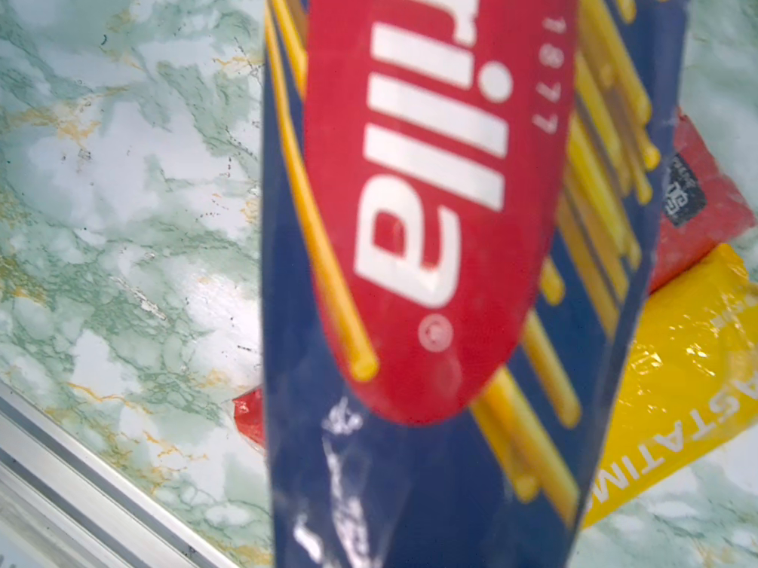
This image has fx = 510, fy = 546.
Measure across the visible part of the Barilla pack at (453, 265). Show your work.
Actual span ≈ 4.6 cm
Edges: (262, 263), (649, 269)
Span in pixels = √((649 - 262)² + (269 - 263)²) = 387 px
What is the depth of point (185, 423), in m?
0.33
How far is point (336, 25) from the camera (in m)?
0.06
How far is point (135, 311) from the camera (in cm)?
32.6
